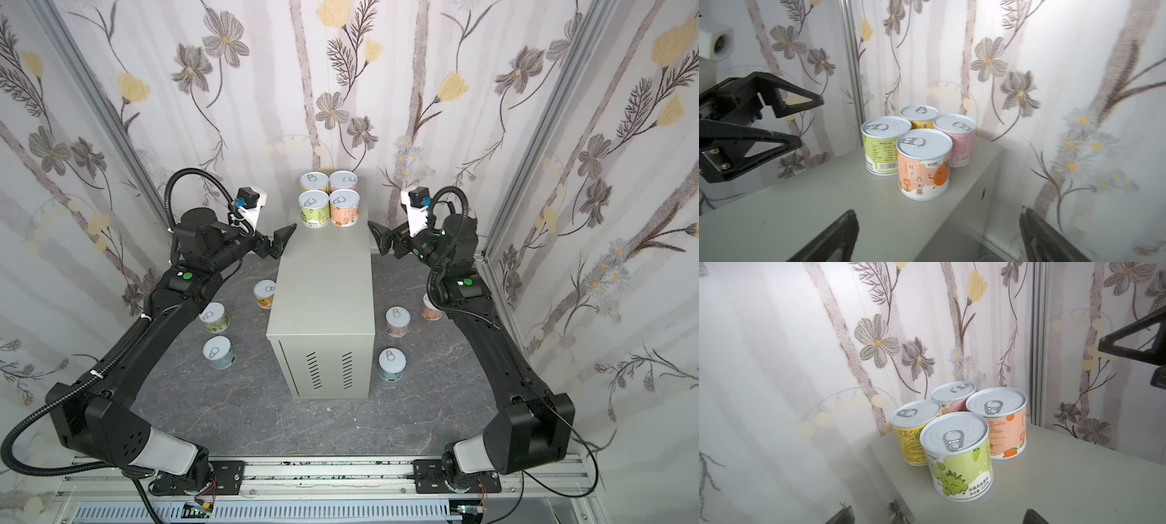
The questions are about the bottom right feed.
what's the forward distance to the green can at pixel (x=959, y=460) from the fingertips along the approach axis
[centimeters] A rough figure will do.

The green can at pixel (x=959, y=460): 7 centimeters.

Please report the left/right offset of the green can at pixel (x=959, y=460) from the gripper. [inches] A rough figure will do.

Best guess: 1 inch right.

